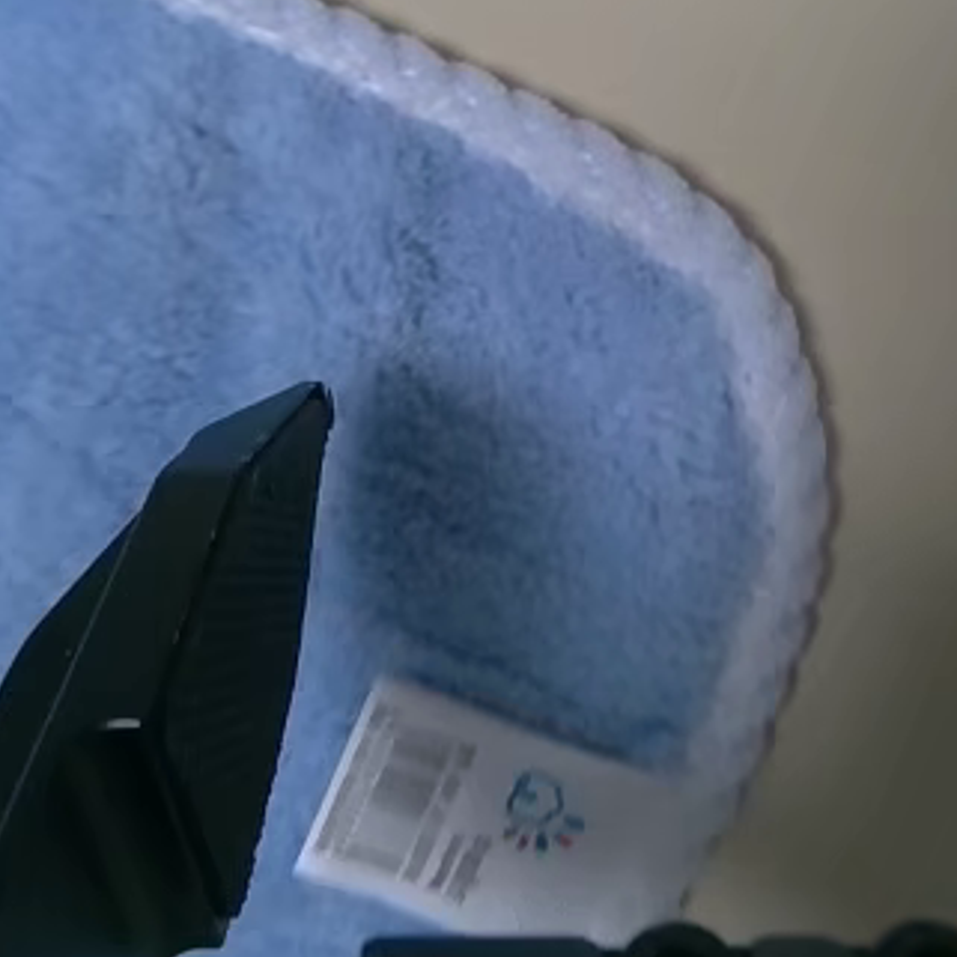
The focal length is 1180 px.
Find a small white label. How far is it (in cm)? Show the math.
Position in the image: (496, 809)
Opposite edges: (333, 774), (682, 894)
Size in the image = √((682 − 333)² + (894 − 774)²) = 369 px
Actual size ≈ 4.5 cm
Depth = focal length × actual size ÷ size in the image = 1180 × 4.5 ÷ 369 = 14.4 cm
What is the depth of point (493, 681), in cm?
14.4
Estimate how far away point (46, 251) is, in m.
0.142
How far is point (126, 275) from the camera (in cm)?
14.3
